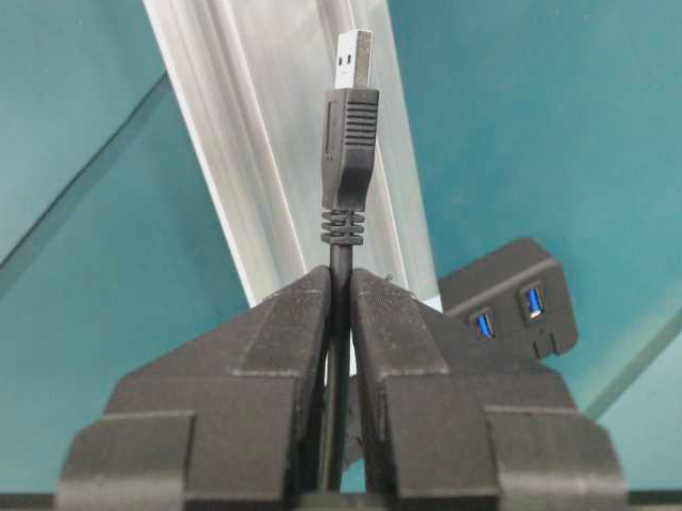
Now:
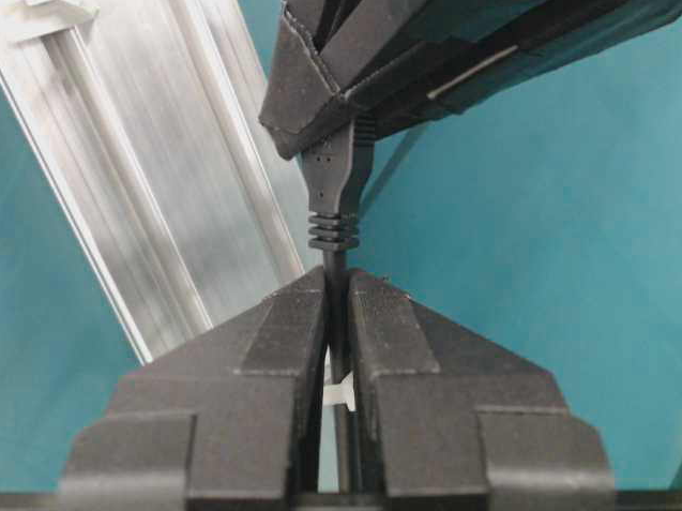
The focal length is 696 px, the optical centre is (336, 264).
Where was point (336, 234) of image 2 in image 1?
moved
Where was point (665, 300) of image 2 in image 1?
out of view
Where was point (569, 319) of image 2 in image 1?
[643, 36]
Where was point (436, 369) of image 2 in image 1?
on the gripper
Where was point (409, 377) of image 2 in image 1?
on the gripper
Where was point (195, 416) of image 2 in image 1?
on the gripper
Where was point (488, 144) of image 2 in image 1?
out of view
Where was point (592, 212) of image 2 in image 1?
out of view
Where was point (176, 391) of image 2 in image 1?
on the gripper
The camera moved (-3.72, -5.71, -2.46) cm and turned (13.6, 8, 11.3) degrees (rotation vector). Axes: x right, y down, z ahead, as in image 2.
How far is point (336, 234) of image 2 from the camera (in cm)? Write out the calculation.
Match in image 1: it moved, so can't triangulate
Depth by eye ≈ 15.1 cm
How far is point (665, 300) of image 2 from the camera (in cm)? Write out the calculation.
Match in image 1: out of view, so can't triangulate
Depth by eye ≈ 31.0 cm
